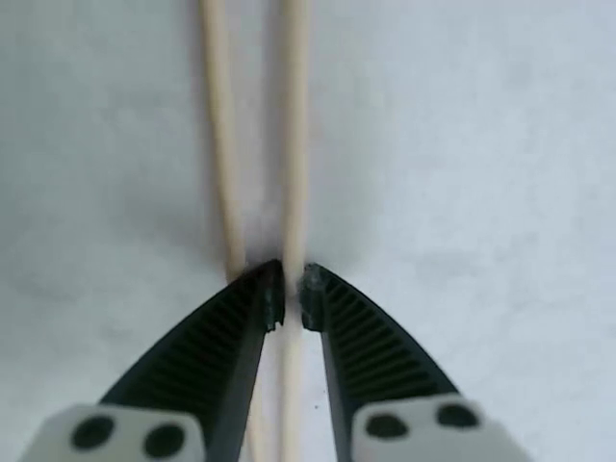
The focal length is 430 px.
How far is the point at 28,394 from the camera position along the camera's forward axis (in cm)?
15.9

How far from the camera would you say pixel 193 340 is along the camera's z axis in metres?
0.102

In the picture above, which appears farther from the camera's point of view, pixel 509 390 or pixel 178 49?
pixel 509 390

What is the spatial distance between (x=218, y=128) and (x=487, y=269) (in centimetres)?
9.8

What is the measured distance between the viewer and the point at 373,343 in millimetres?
102

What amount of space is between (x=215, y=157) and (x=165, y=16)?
0.038m

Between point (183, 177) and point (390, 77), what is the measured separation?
6.6cm

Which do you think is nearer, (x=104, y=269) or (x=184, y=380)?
(x=184, y=380)

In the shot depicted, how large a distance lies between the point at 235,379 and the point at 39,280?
3.37 inches

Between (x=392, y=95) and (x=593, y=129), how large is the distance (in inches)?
2.39

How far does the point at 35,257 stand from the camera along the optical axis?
136mm

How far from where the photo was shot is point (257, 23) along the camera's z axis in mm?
114

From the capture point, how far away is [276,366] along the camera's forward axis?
6.32 inches

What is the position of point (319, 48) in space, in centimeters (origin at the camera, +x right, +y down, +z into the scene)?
(0.1, -4.9, 11.7)

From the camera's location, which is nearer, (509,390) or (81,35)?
(81,35)

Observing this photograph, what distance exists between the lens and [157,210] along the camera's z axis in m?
0.132

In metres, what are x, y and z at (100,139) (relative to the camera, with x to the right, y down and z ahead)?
(-0.061, -0.026, 0.123)

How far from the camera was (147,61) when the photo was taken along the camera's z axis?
11.5cm

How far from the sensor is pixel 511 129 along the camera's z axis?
0.417ft

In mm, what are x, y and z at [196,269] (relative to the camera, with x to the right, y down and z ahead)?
(-39, 12, 141)

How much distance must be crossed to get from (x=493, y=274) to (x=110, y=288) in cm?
12.7
